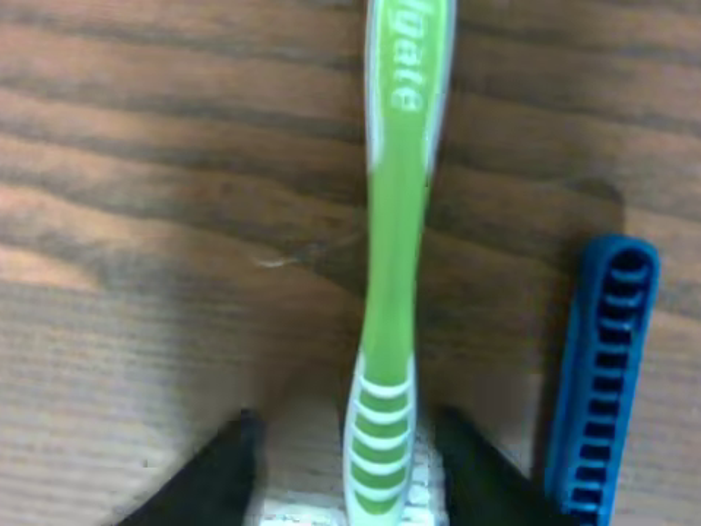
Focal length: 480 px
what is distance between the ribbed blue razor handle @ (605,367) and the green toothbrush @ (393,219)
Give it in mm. 48mm
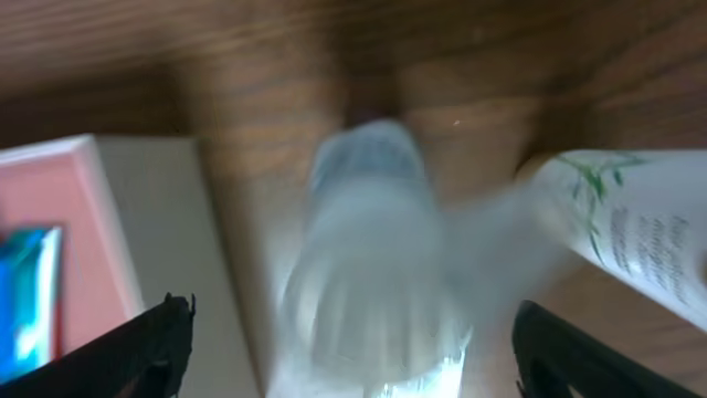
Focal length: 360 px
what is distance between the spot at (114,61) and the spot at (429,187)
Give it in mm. 214mm
